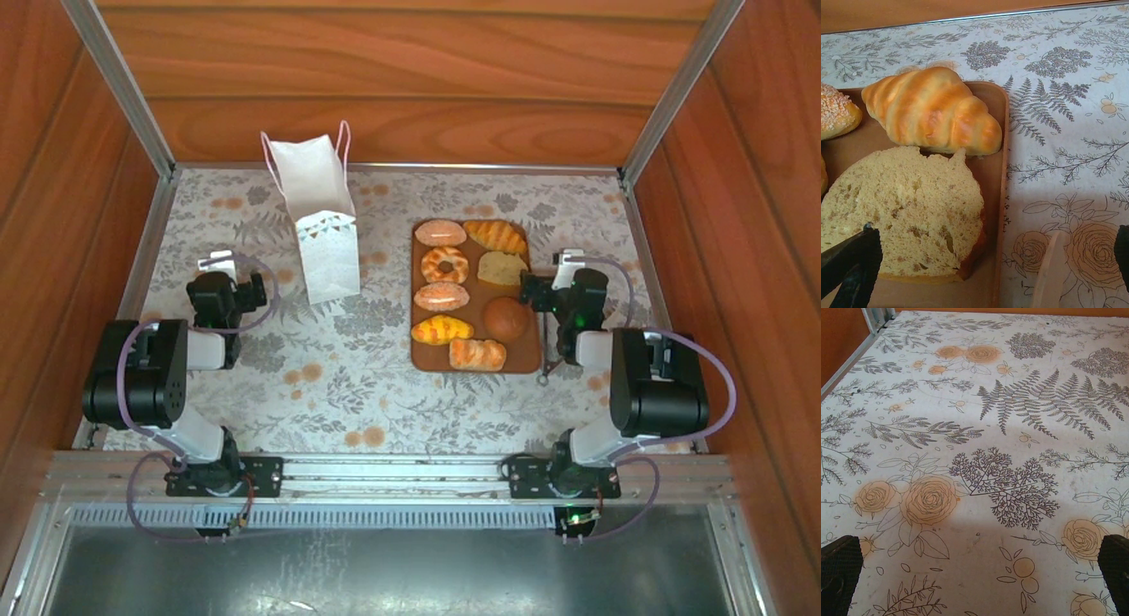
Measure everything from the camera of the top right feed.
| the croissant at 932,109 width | 0.069 m |
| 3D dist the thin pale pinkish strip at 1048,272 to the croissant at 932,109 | 0.136 m |
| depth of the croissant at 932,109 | 0.186 m |
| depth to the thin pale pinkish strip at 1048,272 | 0.149 m |
